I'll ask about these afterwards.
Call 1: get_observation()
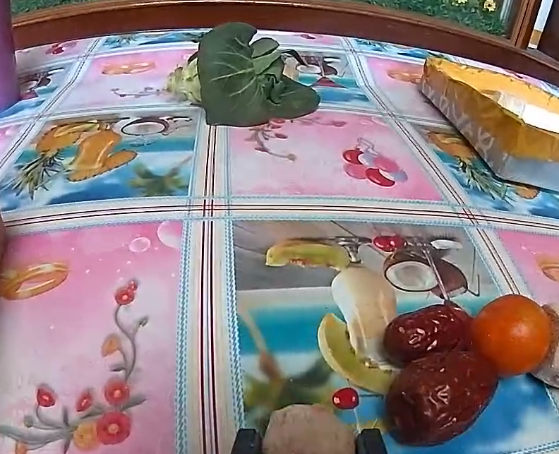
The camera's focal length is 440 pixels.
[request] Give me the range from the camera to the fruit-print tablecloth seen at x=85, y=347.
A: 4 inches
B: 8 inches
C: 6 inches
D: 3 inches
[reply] C
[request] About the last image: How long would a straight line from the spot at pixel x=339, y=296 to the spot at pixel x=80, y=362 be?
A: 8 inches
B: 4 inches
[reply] B
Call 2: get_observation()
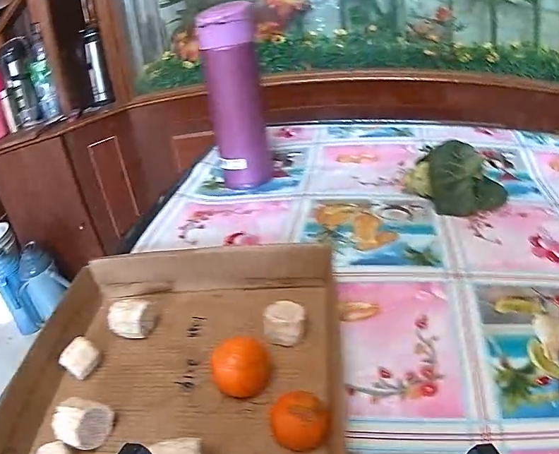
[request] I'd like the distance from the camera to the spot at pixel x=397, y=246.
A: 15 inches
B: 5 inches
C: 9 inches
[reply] A
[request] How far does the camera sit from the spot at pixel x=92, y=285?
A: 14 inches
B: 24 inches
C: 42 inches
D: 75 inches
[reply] A
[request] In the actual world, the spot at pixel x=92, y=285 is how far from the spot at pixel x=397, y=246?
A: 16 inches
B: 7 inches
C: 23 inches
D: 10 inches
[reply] D
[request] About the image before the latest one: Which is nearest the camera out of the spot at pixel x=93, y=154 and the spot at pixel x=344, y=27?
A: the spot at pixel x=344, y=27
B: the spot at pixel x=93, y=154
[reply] B
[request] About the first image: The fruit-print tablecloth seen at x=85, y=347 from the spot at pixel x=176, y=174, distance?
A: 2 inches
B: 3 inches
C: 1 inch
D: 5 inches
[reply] D
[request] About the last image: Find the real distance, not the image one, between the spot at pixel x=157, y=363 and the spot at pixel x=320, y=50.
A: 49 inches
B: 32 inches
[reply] A
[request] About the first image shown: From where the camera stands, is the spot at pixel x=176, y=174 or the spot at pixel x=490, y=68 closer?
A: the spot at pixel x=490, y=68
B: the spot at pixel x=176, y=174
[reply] B
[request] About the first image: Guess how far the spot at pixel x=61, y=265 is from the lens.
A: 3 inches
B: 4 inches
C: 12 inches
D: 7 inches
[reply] D
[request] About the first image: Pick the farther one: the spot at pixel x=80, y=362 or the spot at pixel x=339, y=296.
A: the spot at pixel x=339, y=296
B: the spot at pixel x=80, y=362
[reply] A
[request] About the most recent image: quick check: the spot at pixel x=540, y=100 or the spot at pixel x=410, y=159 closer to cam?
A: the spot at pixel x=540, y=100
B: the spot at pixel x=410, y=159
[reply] B
